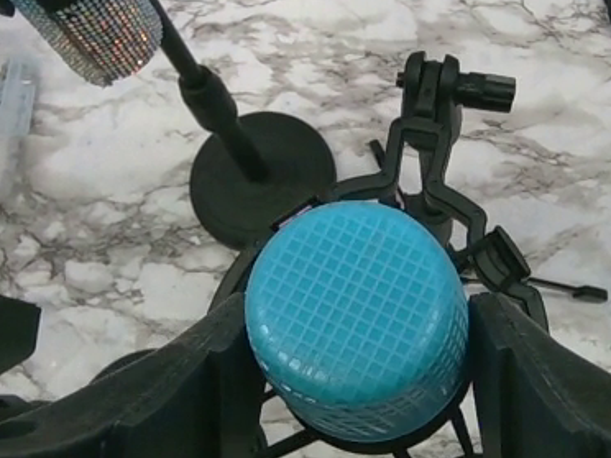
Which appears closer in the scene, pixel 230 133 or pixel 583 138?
pixel 230 133

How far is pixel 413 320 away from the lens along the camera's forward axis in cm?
10.4

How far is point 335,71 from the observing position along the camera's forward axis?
20.33 inches

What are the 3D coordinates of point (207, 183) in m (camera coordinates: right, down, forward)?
(-0.070, -0.034, 0.488)

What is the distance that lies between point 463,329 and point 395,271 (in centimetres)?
1.9

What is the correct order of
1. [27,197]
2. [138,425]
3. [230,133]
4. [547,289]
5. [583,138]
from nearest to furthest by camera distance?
1. [138,425]
2. [230,133]
3. [547,289]
4. [583,138]
5. [27,197]

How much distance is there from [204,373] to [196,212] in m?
0.388

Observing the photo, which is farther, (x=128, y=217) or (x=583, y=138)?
(x=128, y=217)

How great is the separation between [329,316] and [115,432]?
0.040 meters

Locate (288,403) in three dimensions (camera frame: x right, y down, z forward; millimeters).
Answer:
(-3, 30, 112)

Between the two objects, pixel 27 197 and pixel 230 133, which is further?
pixel 27 197

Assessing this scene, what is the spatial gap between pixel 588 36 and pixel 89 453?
51.1 centimetres

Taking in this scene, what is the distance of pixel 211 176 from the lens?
1.605 feet

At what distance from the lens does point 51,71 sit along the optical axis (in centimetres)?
56.8

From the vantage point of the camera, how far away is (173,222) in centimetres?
50.2

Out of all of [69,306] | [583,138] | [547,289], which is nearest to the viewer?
[547,289]

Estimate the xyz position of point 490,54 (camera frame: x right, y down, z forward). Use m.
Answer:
(0.146, -0.138, 0.494)

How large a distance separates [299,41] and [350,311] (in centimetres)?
45.6

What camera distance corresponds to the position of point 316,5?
0.539 metres

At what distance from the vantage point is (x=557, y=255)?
1.432 ft

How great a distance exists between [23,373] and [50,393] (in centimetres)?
2.6

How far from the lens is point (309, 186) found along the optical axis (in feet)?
1.557

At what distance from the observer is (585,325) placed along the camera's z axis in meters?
0.418
